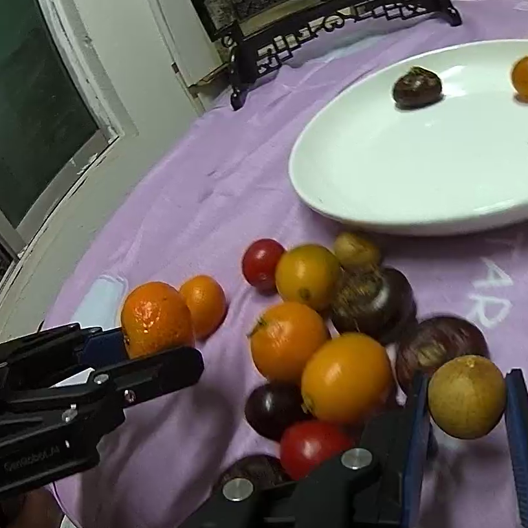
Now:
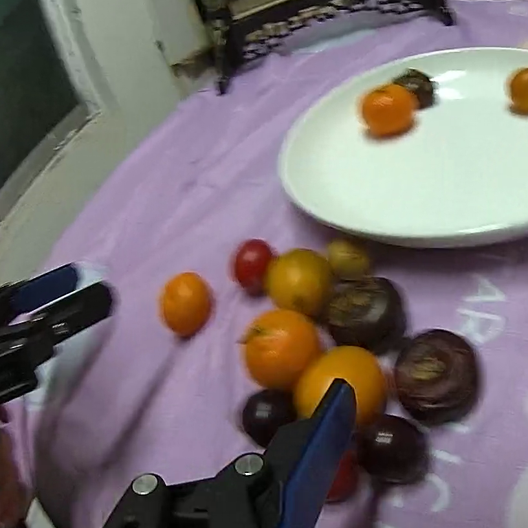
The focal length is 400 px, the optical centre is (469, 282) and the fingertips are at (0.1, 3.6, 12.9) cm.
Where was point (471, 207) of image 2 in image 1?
[477, 193]
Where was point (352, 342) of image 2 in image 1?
[356, 330]
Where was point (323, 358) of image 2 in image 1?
[325, 347]
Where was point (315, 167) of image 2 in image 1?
[322, 166]
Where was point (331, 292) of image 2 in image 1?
[338, 284]
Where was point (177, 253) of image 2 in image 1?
[192, 258]
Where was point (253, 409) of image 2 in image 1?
[261, 402]
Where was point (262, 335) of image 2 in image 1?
[266, 327]
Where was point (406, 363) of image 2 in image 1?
[409, 350]
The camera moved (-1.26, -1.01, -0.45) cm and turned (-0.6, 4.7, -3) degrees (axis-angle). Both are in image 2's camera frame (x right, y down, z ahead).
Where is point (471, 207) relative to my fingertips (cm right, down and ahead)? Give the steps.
Match in image 1: (477, 193)
Lens distortion: small
Corrected for the turn = (477, 193) rotated by (0.6, -4.7, 3) degrees = (449, 188)
Parallax in x = 449 - 471 = -22 px
Pixels from centre = 449 - 469 = -20 px
Depth = (focal length * move right - pixels from centre * move ahead) / parallax = (400 * (-1.26) - (-20) * (-0.45)) / (-22) = (-504 - 9) / (-22) = -513 / (-22) = 23.3 cm
Right of the camera = (x - centre x) * depth / focal length = (471 - 469) * 23.3 / 400 = 0.1 cm
Down from the camera = (y - centre y) * depth / focal length = (207 - 282) * 23.3 / 400 = -4.4 cm
Offset = (right, down, depth) - fingertips = (0.1, -4.4, 23.3) - (0.1, 3.6, 12.9) = (0.0, -8.0, 10.4) cm
Between the fingers? no
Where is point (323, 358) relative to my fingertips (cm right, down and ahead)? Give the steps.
Match in image 1: (325, 347)
Lens distortion: small
Corrected for the turn = (325, 347) rotated by (0.6, -4.7, 3) degrees = (284, 336)
Parallax in x = 284 - 323 = -39 px
Pixels from centre = 284 - 469 = -185 px
Depth = (focal length * move right - pixels from centre * move ahead) / parallax = (400 * (-1.26) - (-185) * (-0.45)) / (-39) = (-504 - 83.25) / (-39) = -587.25 / (-39) = 15.1 cm
Right of the camera ≈ -5.9 cm
Down from the camera ≈ 3.1 cm
Offset = (right, down, depth) - fingertips = (-5.9, 3.1, 15.1) - (0.1, 3.6, 12.9) = (-6.0, -0.5, 2.2) cm
Between the fingers? no
